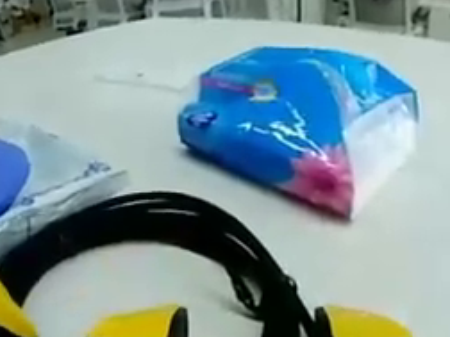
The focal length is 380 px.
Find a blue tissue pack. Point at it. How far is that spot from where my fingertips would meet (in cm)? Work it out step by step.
Where the fingertips would meet: pixel (273, 296), depth ~ 12.8 cm
Blue tissue pack: pixel (318, 125), depth ~ 20.4 cm
Ahead = object depth - fingertip depth = 20.4 - 12.8 = 7.6 cm
Right of the fingertips ~ 3.0 cm
Down from the fingertips ~ -6.4 cm
Straight-line distance = sqrt(ahead**2 + right**2 + down**2) = sqrt(7.6**2 + 3.0**2 + (-6.4)**2) = 10.4 cm
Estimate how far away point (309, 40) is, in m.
0.706
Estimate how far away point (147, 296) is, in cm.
14.8
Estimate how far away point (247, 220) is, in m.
0.198
